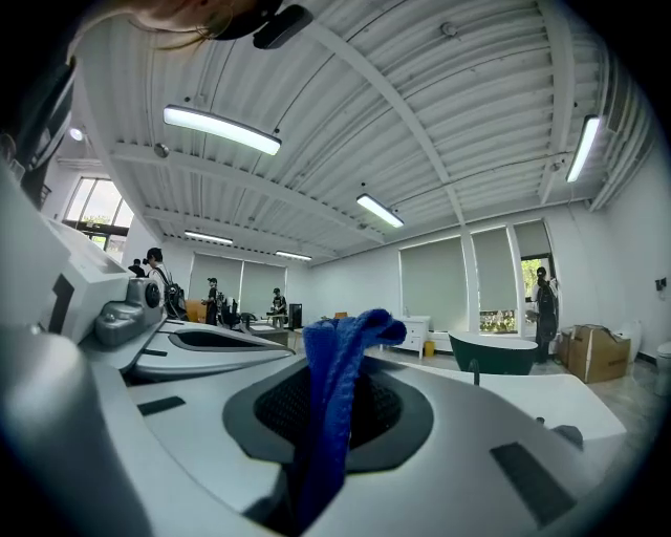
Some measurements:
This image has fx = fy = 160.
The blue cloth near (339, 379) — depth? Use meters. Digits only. 0.072
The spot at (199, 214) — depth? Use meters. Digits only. 2.710
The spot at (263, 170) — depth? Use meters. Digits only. 1.862
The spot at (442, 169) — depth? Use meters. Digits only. 1.535
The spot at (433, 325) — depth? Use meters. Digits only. 3.127
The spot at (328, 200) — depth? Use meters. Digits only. 2.591
